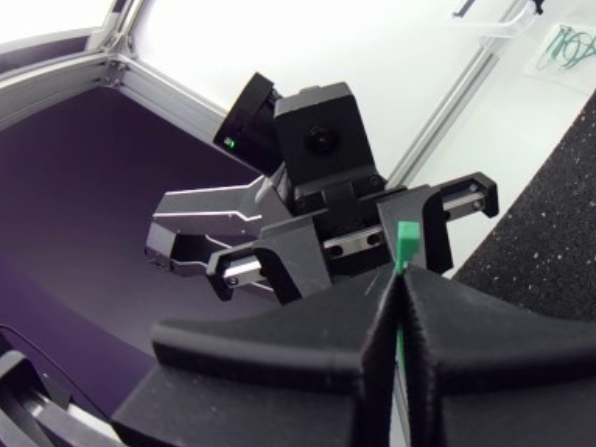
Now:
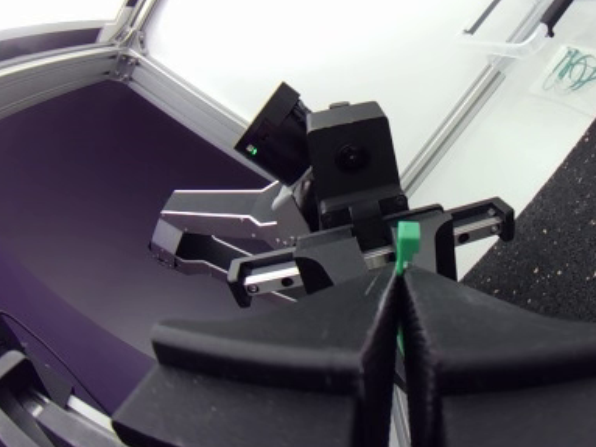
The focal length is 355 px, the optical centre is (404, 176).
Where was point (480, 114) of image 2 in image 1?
[474, 98]
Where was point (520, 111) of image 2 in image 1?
[515, 92]
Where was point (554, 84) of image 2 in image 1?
[548, 64]
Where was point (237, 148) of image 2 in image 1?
[215, 142]
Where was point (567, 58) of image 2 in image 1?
[560, 36]
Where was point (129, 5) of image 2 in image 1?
[116, 11]
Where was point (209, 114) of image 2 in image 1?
[201, 113]
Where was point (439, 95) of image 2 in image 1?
[433, 81]
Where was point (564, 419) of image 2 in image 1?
on the gripper
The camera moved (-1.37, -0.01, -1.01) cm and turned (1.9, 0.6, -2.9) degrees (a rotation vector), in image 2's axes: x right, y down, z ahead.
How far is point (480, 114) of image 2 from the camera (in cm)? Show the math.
Same point in image 1: (474, 98)
Lens distortion: small
With the camera's turn undone = (474, 98) rotated by (-1.9, -0.6, 2.9) degrees = (473, 114)
Shift in x = 473 - 480 = -7 px, too small to triangulate
Estimated depth ~ 76.9 cm
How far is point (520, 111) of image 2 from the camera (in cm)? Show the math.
Same point in image 1: (515, 92)
Lens distortion: too large to triangulate
Estimated depth ~ 63.6 cm
